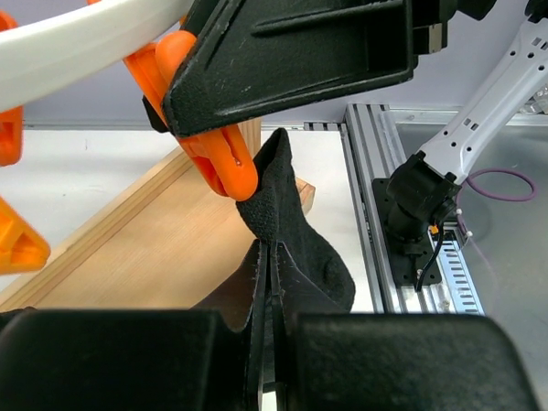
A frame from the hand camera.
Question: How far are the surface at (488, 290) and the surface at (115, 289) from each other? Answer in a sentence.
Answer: The 3D distance between the surface at (488, 290) and the surface at (115, 289) comes to 54.2 centimetres.

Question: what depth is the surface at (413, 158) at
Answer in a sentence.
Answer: The scene depth at the surface at (413, 158) is 46.4 centimetres.

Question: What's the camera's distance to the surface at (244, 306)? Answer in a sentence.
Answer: In this image, the depth of the surface at (244, 306) is roughly 8.1 centimetres.

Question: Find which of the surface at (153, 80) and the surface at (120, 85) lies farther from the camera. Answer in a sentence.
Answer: Of the surface at (153, 80) and the surface at (120, 85), the one sitting further away is the surface at (120, 85).

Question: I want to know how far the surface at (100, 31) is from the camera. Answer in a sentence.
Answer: The z-distance from the camera to the surface at (100, 31) is 9.2 centimetres.

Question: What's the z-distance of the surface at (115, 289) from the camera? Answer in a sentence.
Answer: The camera is separated from the surface at (115, 289) by 49.8 centimetres.

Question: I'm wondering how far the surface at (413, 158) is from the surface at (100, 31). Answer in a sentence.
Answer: Taking depth into account, the surface at (100, 31) and the surface at (413, 158) are 43.7 centimetres apart.

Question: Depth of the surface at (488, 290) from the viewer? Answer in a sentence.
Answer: In camera coordinates, the surface at (488, 290) has a depth of 52.4 centimetres.

